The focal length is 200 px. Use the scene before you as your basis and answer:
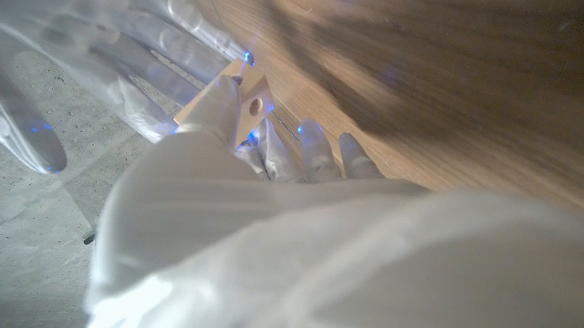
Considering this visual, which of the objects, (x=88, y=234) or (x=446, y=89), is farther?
(x=88, y=234)

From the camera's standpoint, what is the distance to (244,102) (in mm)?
134

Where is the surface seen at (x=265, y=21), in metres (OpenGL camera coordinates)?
(-0.027, 0.169, -0.252)

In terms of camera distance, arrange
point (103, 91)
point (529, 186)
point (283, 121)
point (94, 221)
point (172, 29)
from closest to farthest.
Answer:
point (529, 186), point (103, 91), point (172, 29), point (283, 121), point (94, 221)

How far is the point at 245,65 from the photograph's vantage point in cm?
13.9

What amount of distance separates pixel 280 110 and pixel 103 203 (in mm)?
844

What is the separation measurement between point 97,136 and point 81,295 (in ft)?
2.976

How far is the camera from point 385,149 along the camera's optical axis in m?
0.186

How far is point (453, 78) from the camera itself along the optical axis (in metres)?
0.102

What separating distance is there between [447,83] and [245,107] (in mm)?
116

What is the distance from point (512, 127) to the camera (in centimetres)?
9.2

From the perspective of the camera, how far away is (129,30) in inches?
5.91

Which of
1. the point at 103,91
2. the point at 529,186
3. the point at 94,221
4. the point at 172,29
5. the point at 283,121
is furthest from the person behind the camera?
the point at 94,221

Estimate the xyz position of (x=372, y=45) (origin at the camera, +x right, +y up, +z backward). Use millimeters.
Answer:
(56, 75, -134)

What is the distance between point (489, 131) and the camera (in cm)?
10.1

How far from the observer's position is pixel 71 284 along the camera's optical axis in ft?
3.164

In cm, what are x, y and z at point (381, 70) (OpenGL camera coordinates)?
(6.4, 6.2, -13.8)

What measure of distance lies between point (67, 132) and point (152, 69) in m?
0.706

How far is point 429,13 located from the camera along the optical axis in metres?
0.096

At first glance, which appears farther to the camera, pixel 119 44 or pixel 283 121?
pixel 283 121

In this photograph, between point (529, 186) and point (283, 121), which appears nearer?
point (529, 186)

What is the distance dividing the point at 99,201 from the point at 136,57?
91.1 cm

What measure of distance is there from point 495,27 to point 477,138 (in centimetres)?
5.1
